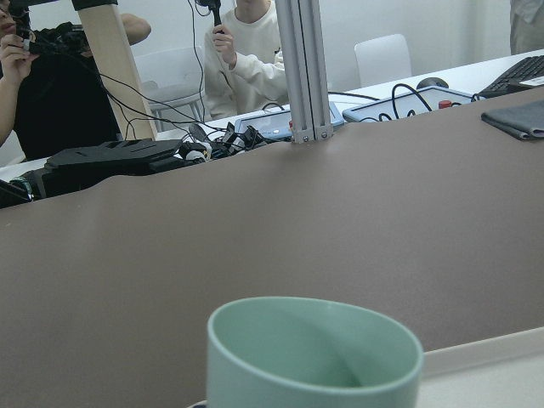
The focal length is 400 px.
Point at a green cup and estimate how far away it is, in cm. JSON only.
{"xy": [282, 352], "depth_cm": 16.7}
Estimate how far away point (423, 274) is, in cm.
34.5
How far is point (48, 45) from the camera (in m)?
1.326
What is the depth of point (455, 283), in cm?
32.8
